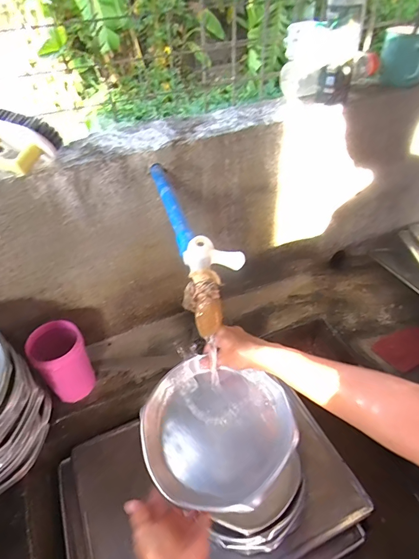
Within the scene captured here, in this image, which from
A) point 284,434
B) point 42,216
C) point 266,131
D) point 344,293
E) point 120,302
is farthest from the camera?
point 344,293

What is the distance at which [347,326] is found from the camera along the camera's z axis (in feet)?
2.553

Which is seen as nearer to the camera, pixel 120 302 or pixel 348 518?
pixel 348 518

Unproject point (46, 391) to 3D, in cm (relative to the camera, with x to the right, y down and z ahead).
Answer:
(-29.0, 19.9, 64.5)

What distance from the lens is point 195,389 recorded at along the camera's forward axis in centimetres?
54.0

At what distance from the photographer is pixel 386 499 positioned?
585 millimetres

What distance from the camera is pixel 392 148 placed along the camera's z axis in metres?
0.769

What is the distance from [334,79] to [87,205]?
0.441 metres

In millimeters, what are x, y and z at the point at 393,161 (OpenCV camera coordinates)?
(402, -258, 793)

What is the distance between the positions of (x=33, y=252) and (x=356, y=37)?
1.993ft

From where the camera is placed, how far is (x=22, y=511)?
56.2cm

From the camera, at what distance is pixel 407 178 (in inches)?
32.19

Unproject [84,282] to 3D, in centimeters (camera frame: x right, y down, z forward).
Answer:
(-22.4, 0.6, 65.1)

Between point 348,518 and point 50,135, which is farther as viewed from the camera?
point 348,518

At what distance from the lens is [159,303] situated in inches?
30.05

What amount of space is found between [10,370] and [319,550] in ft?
1.791

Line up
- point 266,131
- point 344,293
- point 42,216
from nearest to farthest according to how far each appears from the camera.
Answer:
point 42,216 → point 266,131 → point 344,293

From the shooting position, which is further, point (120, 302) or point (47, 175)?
point (120, 302)

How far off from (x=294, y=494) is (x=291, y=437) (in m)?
0.165

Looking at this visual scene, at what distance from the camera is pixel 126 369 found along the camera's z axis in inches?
28.24

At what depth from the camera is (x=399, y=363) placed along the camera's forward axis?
27.53 inches

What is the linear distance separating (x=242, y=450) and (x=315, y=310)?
40.7cm

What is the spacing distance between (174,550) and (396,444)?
25.4cm
